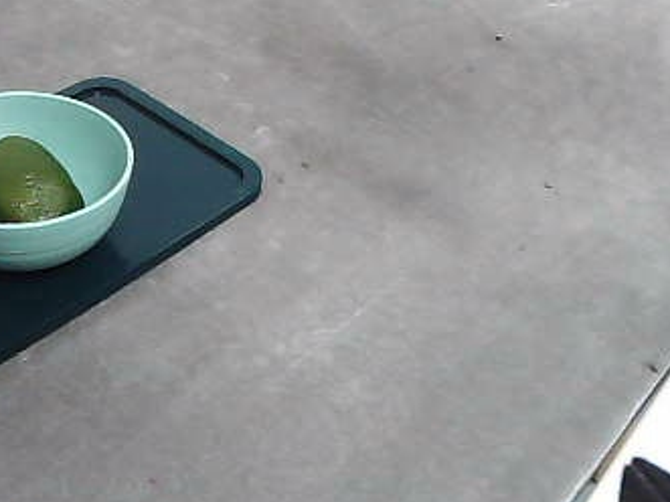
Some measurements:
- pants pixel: Not found.
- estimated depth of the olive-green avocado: 48.7cm.
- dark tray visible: Yes.
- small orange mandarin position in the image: Can't see any small orange mandarin.
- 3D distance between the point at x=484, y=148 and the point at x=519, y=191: 4.9cm.
